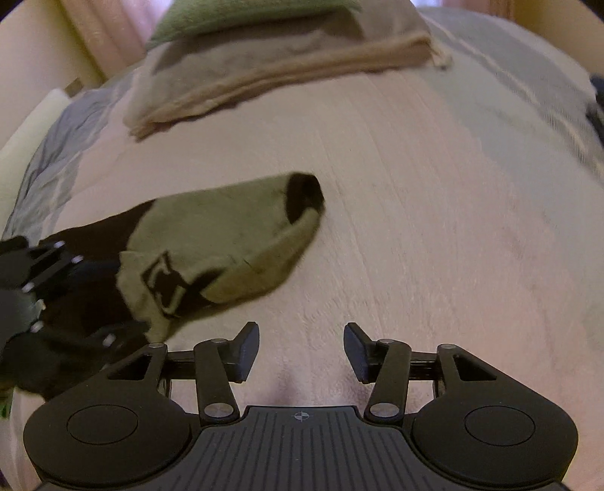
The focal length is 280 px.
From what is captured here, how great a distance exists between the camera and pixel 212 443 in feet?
0.15

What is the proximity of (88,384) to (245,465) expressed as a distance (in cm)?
5.0

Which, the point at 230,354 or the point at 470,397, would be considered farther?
the point at 230,354

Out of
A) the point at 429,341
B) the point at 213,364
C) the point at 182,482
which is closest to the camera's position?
the point at 182,482

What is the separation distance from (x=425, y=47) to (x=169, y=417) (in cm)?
61.7

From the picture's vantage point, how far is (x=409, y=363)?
0.260ft

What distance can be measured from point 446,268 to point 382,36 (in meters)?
0.46

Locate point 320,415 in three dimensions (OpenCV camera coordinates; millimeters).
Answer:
(5, 34, 58)

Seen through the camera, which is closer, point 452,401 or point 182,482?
point 182,482

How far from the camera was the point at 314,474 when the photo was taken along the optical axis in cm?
4.1

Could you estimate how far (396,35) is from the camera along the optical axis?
37.1 centimetres

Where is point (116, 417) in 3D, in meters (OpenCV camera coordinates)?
(-0.041, 0.035, 0.048)

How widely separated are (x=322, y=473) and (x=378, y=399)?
27 mm

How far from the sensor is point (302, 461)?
44 mm

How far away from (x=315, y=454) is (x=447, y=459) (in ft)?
0.09

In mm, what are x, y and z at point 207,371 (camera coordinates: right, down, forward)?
(-26, 31, 75)

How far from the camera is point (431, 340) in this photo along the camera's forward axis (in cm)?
17.9

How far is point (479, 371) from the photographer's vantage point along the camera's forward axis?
0.07m

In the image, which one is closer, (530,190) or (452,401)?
(452,401)

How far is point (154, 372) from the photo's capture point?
0.232 feet

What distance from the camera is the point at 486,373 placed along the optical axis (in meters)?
0.07

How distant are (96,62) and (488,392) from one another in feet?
6.96

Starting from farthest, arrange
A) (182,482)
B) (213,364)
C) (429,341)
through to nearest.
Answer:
1. (429,341)
2. (213,364)
3. (182,482)
